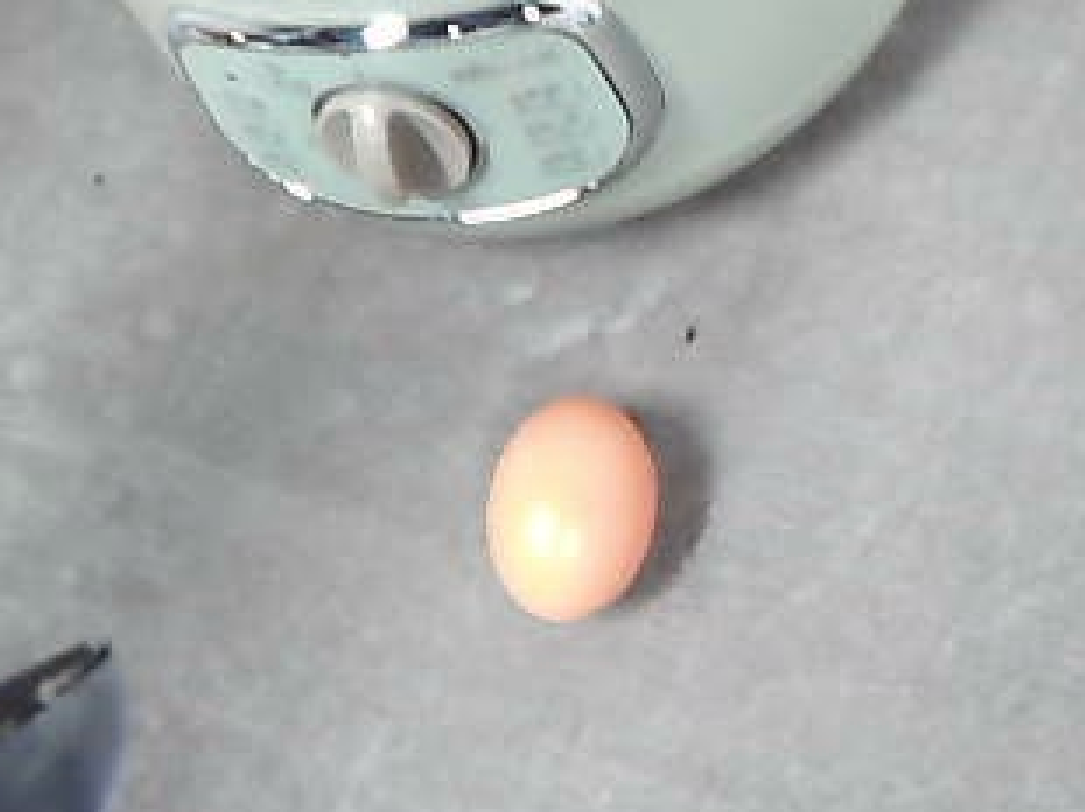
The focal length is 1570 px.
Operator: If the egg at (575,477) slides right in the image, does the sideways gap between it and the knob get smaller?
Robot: No
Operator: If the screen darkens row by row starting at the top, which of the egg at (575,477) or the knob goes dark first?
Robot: The knob
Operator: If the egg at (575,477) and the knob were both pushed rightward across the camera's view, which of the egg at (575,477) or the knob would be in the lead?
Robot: The egg
